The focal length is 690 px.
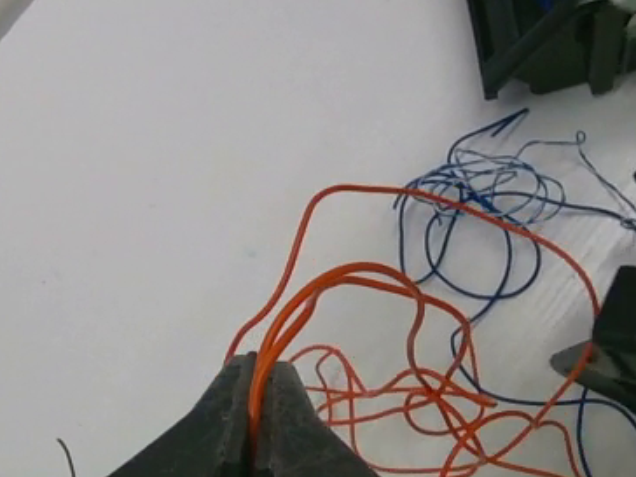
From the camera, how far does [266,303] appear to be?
372 mm

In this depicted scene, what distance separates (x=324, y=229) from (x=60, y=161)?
0.194 metres

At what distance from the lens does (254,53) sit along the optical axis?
0.433 m

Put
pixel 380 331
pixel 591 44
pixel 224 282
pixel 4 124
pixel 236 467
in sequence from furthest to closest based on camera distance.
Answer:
1. pixel 4 124
2. pixel 224 282
3. pixel 380 331
4. pixel 591 44
5. pixel 236 467

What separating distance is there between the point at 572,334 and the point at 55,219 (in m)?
0.315

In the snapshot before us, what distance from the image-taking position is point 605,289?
324 millimetres

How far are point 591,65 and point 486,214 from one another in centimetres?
8.3

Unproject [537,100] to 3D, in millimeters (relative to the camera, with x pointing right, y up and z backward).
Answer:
(114, 71, -366)

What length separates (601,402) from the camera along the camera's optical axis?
305mm

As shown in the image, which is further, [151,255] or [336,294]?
[151,255]

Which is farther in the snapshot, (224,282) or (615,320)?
(224,282)

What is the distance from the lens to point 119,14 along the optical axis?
0.480 metres

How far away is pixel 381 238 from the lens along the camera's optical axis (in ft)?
1.198

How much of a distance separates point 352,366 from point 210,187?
0.140 metres

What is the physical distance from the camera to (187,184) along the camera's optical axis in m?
0.414

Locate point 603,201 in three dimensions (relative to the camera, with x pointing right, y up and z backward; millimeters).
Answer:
(138, 17, -338)

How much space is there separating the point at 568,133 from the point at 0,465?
0.366 metres

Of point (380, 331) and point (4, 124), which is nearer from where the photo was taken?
point (380, 331)

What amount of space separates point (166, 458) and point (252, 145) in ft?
1.094

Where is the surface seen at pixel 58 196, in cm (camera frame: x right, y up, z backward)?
(-16.9, 2.7, -44.1)

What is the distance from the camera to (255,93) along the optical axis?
1.384ft

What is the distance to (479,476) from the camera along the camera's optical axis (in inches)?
12.21

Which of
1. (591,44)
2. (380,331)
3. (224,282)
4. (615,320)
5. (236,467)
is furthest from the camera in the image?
(224,282)
